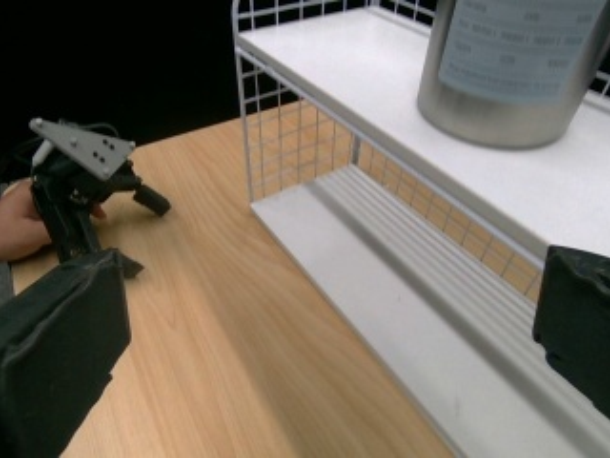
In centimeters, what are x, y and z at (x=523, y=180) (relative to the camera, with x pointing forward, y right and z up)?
(20.9, 10.9, 2.4)

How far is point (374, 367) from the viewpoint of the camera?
1.148ft

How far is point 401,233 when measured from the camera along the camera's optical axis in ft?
1.457

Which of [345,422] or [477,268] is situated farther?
[477,268]

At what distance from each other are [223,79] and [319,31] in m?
1.186

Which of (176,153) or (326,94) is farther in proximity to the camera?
(176,153)

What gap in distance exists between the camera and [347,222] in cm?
45.6

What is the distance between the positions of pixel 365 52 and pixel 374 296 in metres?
0.210

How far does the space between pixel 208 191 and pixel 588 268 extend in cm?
47.3

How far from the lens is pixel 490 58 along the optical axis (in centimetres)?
19.9

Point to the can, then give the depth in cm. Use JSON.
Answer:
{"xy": [521, 65], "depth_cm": 19.5}

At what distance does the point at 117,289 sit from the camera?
80 millimetres

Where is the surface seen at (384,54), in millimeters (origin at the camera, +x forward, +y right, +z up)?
(321, 61, 135)

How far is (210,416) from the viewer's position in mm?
316

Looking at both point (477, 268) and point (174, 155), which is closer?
point (477, 268)

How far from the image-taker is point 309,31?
35.6 centimetres

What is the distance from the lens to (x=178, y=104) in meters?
1.416

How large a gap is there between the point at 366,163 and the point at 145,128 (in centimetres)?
109.6
